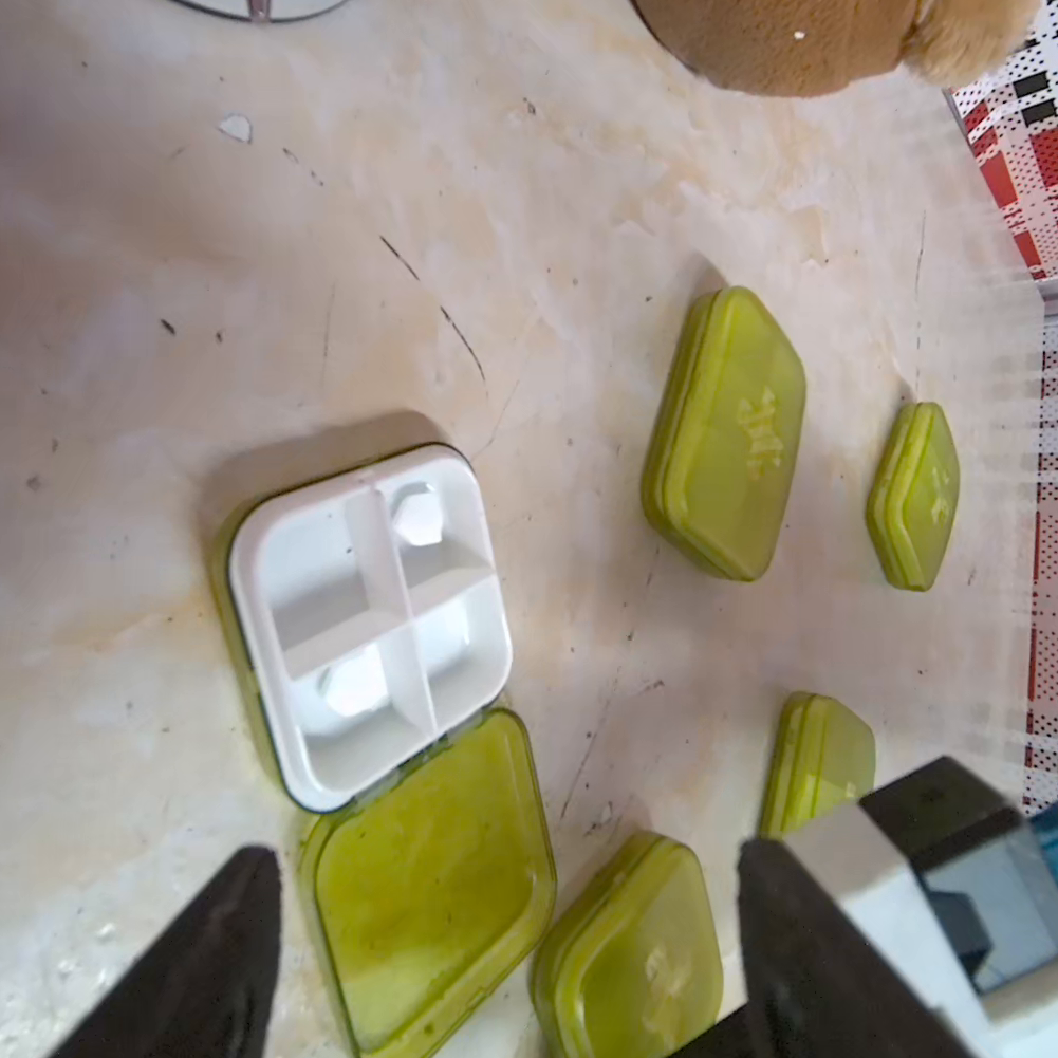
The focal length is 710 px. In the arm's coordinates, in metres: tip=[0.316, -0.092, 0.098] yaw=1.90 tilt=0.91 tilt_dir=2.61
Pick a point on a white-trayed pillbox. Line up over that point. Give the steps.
White-trayed pillbox: pixel (369, 619)
Where the gripper would land: (228, 742)
Offset right in the image: about 0.025 m
Offset up in the image: about 0.025 m
Image right, in the arm's axes = (cos(yaw), sin(yaw)) = (cos(1.90), sin(1.90)) = (-0.323, 0.946)
Image up, in the arm's axes = (-sin(yaw), cos(yaw)) = (-0.946, -0.323)
Move = offset right * image right + offset up * image up = 0.025 * (-0.323, 0.946) + 0.025 * (-0.946, -0.323) = (-0.032, 0.016) m
Goal = tip + move = (0.316, -0.092) + (-0.032, 0.016) = (0.284, -0.076) m
Length of the move = sqrt((-0.032)^2 + 0.016^2) = 0.036 m
Lined up before moving (within 0.02 m)? 0.036 >= 0.02, so no
